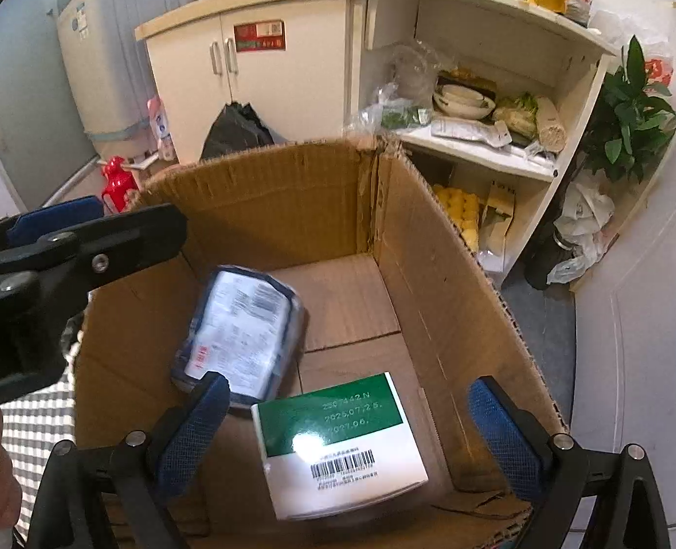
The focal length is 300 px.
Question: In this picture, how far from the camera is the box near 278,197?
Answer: 259 millimetres

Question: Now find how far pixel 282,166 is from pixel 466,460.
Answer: 268 millimetres

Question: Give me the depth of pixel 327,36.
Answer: 468 millimetres

